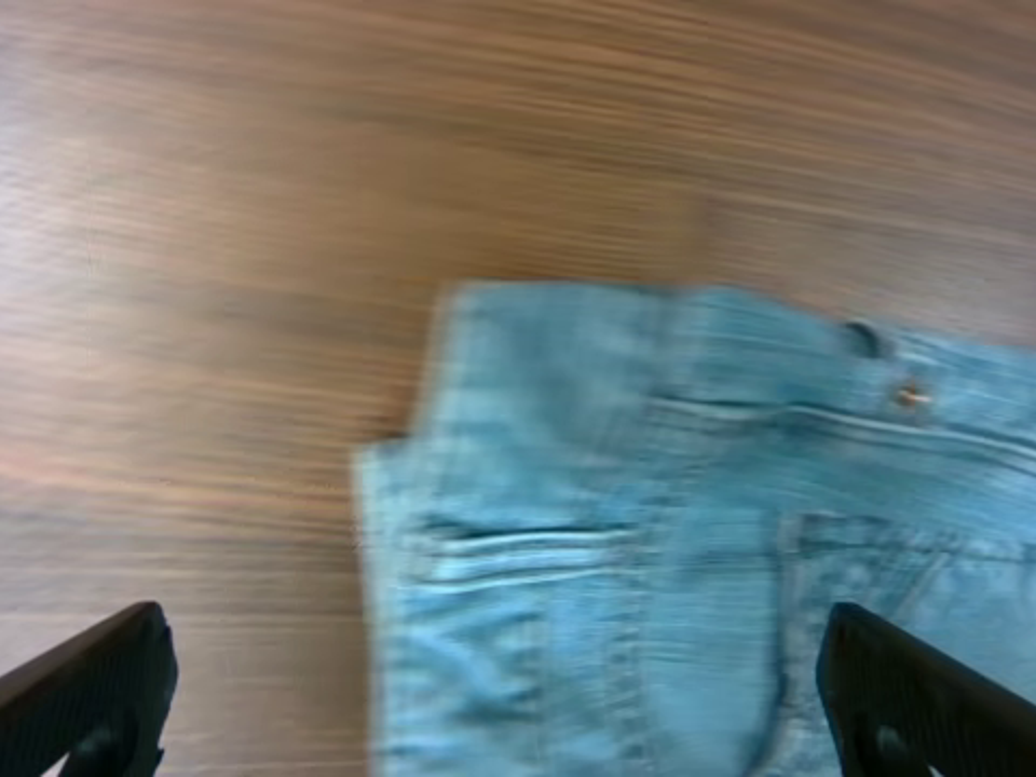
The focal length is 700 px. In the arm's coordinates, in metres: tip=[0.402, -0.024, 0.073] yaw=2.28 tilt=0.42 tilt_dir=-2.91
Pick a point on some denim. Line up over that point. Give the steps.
Denim: pixel (696, 462)
Spot straight below the gripper: (430, 491)
Offset right in the picture ≈ 0.073 m
Offset up in the picture ≈ 0.006 m
Picture right, in the arm's axes = (cos(yaw), sin(yaw)) = (cos(2.28), sin(2.28)) = (-0.651, 0.759)
Picture up, in the arm's axes = (-sin(yaw), cos(yaw)) = (-0.759, -0.651)
Move = offset right × picture right + offset up × picture up = 0.073 × (-0.651, 0.759) + 0.006 × (-0.759, -0.651) = (-0.052, 0.052) m
Goal = tip + move = (0.402, -0.024) + (-0.052, 0.052) = (0.350, 0.028) m
Distance to move = √((-0.052)² + 0.052²) = 0.074 m
Lined up before the move (within 0.02 m)? 0.074 ≥ 0.02, so no
